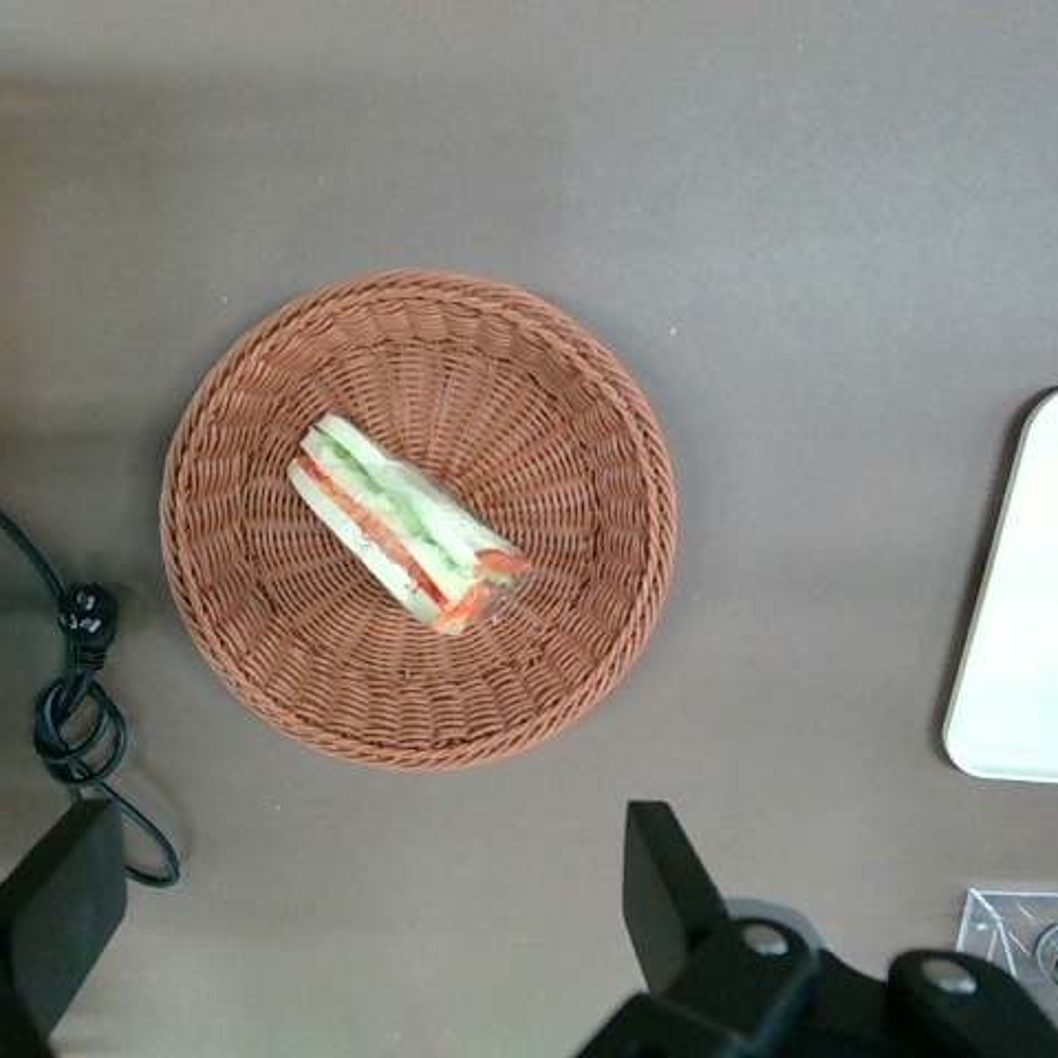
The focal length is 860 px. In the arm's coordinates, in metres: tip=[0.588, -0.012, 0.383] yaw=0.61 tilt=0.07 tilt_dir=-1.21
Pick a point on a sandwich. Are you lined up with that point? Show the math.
Sandwich: pixel (402, 523)
Where the gripper would land: (426, 516)
Offset right in the image ≈ -0.012 m
Offset up in the image ≈ -0.004 m
Image right, in the arm's axes = (cos(yaw), sin(yaw)) = (cos(0.61), sin(0.61)) = (0.820, 0.573)
Image up, in the arm's axes = (-sin(yaw), cos(yaw)) = (-0.573, 0.820)
Move = offset right · image right + offset up · image up = -0.012 · (0.820, 0.573) + (-0.004) · (-0.573, 0.820) = (-0.008, -0.010) m
New position = tip + move = (0.588, -0.012) + (-0.008, -0.010) = (0.580, -0.022) m
Distance to move = √((-0.008)² + (-0.010)²) = 0.013 m
Lined up (within 0.02 m)? 0.013 < 0.02, so yes
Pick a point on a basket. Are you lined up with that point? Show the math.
Basket: pixel (239, 616)
Where the gripper would land: (426, 516)
Offset right in the image ≈ -0.117 m
Offset up in the image ≈ -0.075 m
Image right, in the arm's axes = (cos(yaw), sin(yaw)) = (cos(0.61), sin(0.61)) = (0.820, 0.573)
Image up, in the arm's axes = (-sin(yaw), cos(yaw)) = (-0.573, 0.820)
Move = offset right · image right + offset up · image up = -0.117 · (0.820, 0.573) + (-0.075) · (-0.573, 0.820) = (-0.053, -0.129) m
New position = tip + move = (0.588, -0.012) + (-0.053, -0.129) = (0.535, -0.141) m
Distance to move = √((-0.053)² + (-0.129)²) = 0.139 m
Lined up (within 0.02 m)? 0.139 ≥ 0.02, so no
